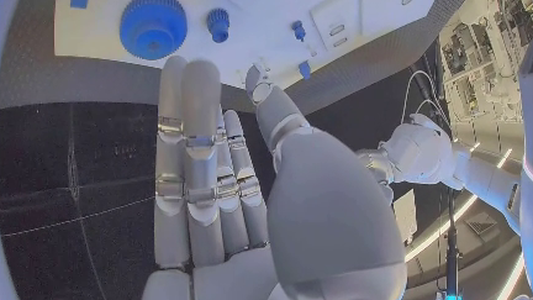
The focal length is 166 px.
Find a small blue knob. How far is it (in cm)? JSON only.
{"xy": [218, 24], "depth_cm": 13.0}
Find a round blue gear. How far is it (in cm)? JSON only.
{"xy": [152, 25], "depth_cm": 9.2}
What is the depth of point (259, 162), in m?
1.052
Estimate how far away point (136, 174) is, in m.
0.487
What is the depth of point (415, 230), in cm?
98.7
